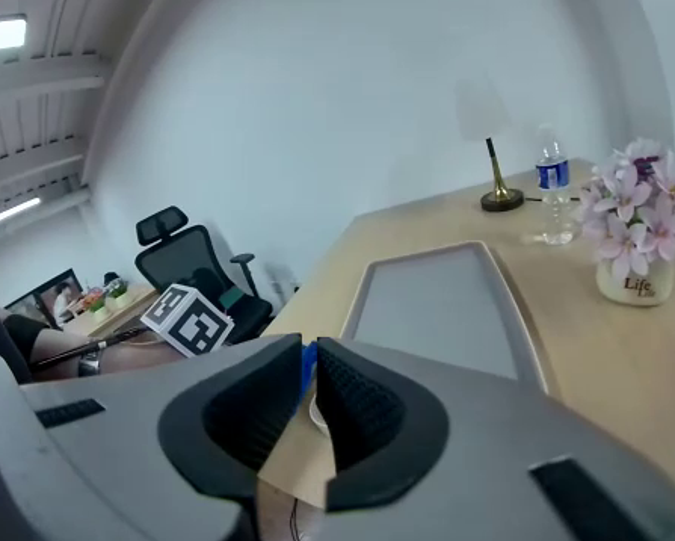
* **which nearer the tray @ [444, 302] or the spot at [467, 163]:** tray @ [444, 302]
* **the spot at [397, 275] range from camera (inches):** 19.6
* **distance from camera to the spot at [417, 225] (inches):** 28.3
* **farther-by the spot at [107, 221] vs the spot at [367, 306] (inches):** 82.2
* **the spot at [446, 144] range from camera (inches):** 30.7
